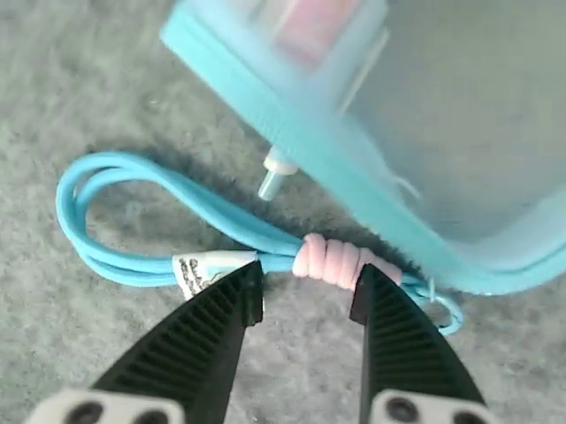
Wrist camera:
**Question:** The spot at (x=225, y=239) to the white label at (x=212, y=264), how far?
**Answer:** 1.2 centimetres

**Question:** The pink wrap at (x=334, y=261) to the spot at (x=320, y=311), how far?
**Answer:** 2.4 centimetres

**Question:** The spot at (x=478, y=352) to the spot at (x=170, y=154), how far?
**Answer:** 13.2 centimetres

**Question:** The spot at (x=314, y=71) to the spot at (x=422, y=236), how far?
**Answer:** 6.3 centimetres

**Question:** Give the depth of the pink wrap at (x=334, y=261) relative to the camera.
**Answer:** 13.8 centimetres

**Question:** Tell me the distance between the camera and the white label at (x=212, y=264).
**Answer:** 14.6 centimetres

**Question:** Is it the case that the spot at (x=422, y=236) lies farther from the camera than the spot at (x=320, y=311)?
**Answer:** No

